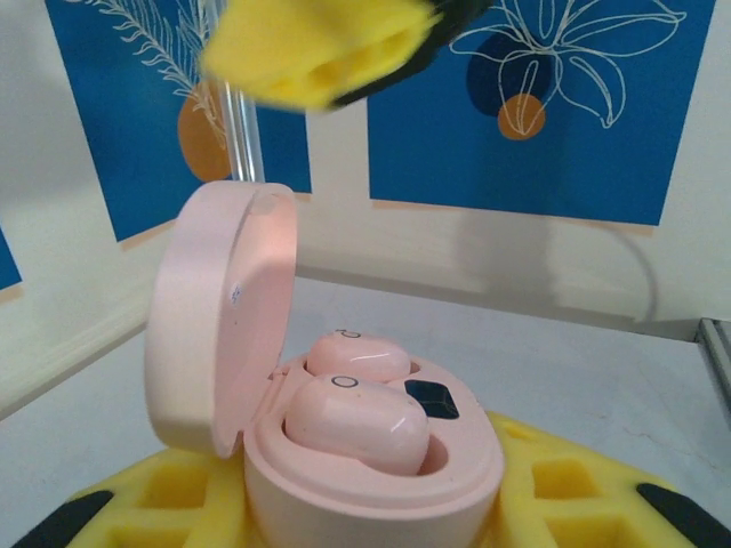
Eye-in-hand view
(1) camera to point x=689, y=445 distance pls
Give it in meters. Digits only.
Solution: 0.414
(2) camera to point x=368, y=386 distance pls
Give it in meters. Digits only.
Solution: 0.066
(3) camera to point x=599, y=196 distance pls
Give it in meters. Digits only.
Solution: 0.604
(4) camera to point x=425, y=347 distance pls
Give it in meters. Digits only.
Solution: 0.574
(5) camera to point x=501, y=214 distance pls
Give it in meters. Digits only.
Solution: 0.670
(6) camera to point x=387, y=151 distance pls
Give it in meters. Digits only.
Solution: 0.704
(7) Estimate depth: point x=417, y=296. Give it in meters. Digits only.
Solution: 0.763
